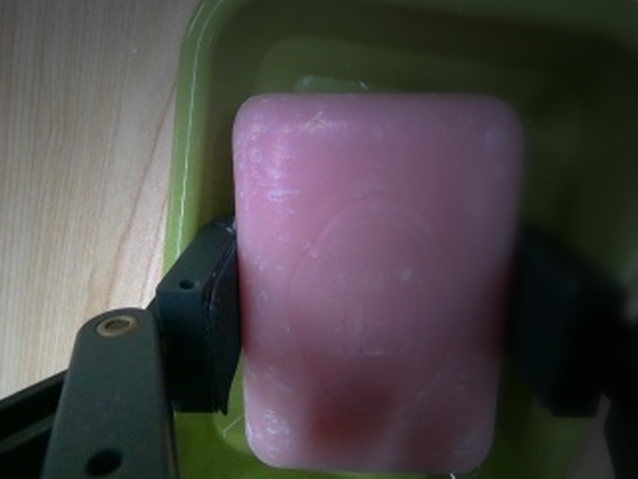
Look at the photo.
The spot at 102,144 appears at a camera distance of 0.125 metres.
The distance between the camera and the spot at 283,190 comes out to 0.078 metres.
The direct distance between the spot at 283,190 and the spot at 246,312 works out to 0.027 metres.
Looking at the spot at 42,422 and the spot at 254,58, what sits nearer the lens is the spot at 42,422.
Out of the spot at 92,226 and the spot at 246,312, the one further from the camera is the spot at 92,226.
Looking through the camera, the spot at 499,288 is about 0.082 metres away.
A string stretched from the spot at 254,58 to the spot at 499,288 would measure 0.076 metres.
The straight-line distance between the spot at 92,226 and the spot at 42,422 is 0.078 metres.
